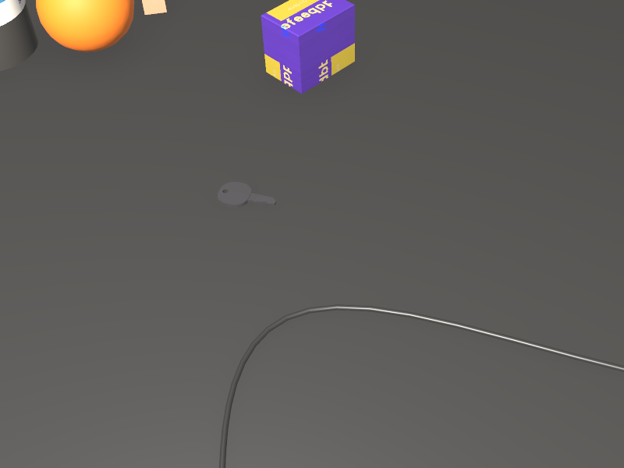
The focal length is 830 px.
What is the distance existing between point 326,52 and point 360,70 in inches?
1.57

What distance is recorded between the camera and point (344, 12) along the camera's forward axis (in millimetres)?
656

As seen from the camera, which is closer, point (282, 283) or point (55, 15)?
point (282, 283)

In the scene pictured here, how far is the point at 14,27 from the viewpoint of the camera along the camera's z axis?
2.289ft

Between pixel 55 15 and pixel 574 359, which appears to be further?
pixel 55 15

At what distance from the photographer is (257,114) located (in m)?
0.657

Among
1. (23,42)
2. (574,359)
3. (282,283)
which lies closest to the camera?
(574,359)

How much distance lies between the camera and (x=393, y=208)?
57.9cm

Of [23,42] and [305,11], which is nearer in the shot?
[305,11]

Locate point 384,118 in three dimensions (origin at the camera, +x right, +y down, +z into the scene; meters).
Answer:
(0.057, -0.091, 0.648)

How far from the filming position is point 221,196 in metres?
0.589

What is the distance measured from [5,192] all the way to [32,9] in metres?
0.253

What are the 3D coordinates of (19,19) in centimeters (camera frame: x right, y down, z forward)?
(-24.8, -18.1, 70.0)

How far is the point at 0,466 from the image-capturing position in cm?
45.4

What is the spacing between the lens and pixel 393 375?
484 mm

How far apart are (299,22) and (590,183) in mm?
252

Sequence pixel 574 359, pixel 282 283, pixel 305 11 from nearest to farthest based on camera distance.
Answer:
pixel 574 359 < pixel 282 283 < pixel 305 11

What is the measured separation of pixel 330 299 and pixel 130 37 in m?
0.352

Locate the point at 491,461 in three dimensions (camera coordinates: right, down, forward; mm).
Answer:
(97, 122, 445)

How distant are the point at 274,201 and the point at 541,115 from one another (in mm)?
224

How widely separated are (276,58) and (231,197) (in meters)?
0.146

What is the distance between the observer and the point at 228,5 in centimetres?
76.9

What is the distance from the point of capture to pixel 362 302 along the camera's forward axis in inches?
20.58
